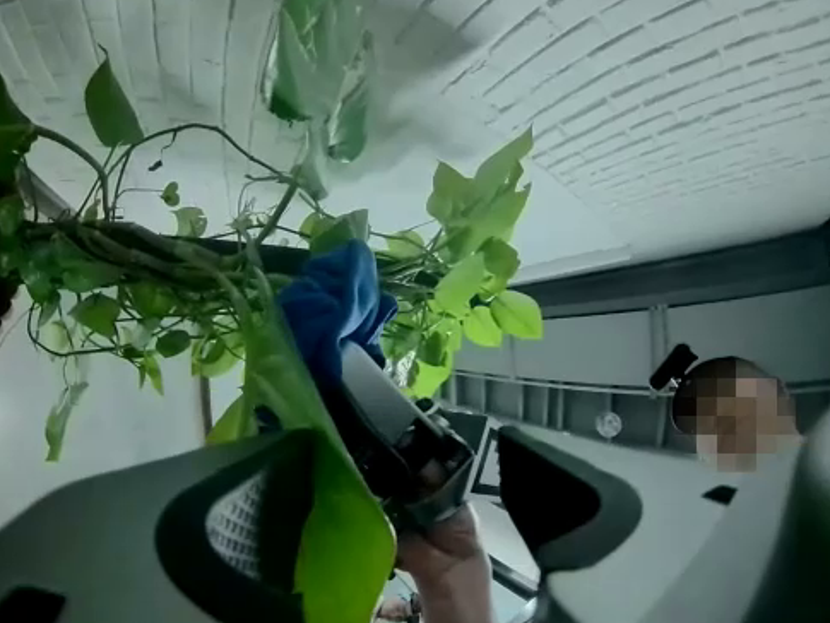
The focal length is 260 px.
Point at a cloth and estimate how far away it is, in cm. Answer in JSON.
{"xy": [332, 305], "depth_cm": 15.2}
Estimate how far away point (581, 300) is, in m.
2.11
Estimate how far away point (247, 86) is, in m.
0.36
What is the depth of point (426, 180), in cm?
73.8
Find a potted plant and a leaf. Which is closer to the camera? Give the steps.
Potted plant: at (218, 293), depth: about 35.6 cm
Leaf: at (515, 310), depth: about 65.1 cm
Depths: 35.6 < 65.1
Closer to the camera: potted plant
